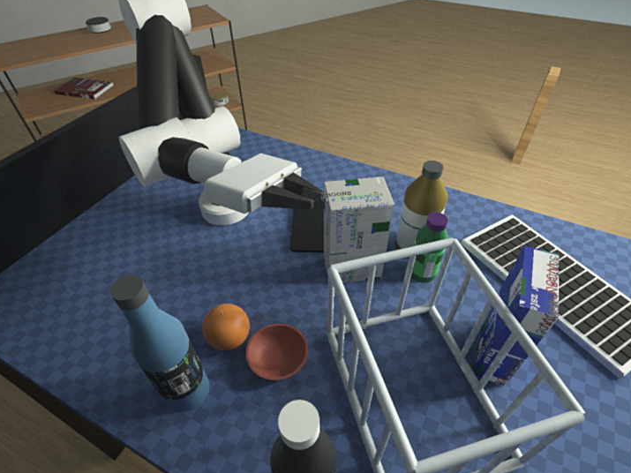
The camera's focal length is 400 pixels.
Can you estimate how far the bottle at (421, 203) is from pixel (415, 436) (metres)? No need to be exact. 0.33
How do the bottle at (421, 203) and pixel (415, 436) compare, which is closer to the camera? pixel (415, 436)
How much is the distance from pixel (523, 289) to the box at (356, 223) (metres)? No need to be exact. 0.23
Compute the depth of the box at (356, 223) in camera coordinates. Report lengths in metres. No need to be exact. 0.57
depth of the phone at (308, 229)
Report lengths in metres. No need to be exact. 0.74
